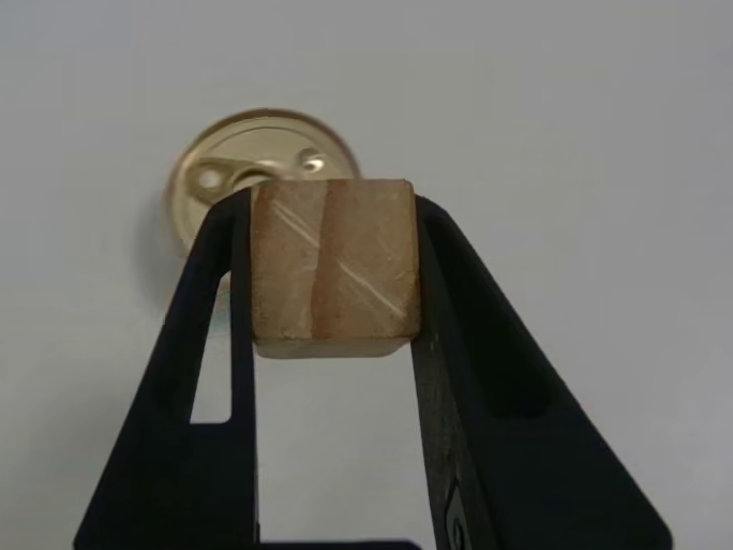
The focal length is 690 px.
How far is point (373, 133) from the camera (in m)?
0.28
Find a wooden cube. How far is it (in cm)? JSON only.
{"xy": [332, 226], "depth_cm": 10.5}
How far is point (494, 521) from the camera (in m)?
0.06
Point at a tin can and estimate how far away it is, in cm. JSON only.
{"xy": [265, 146], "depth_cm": 24.3}
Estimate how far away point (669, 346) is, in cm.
23.3
